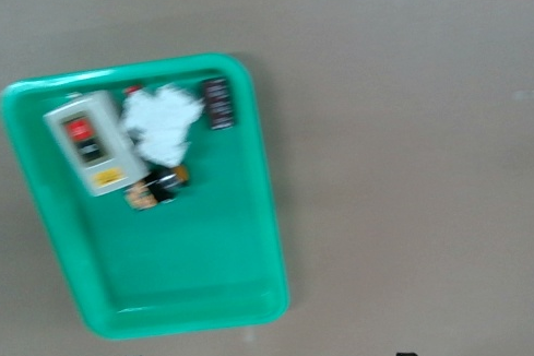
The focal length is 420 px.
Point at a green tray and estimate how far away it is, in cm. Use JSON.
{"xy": [190, 263], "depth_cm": 54.1}
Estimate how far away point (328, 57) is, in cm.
44.4
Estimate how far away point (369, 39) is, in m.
0.438
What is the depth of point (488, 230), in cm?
52.8
